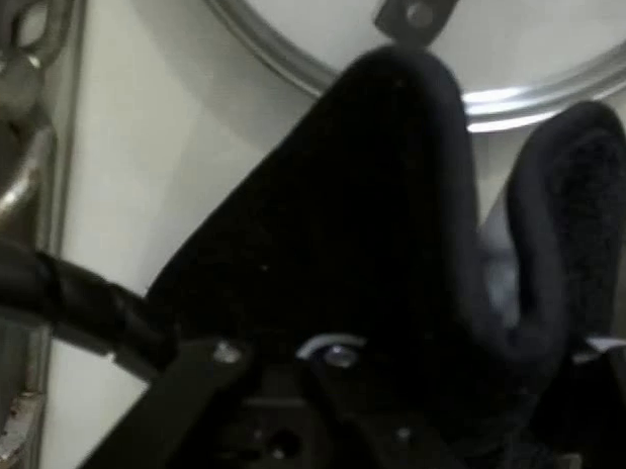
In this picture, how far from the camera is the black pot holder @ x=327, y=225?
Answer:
14.1 centimetres.
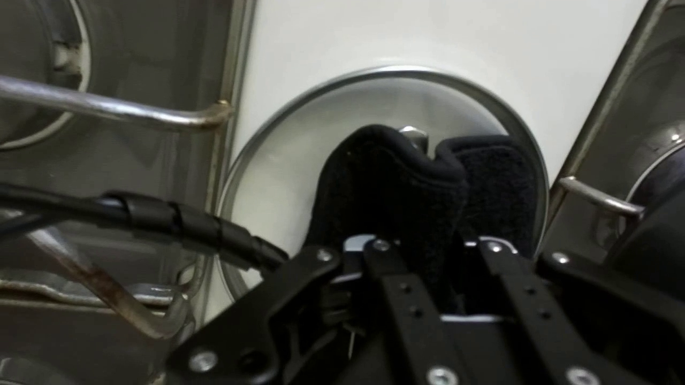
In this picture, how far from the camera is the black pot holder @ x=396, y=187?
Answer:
14.5 centimetres.
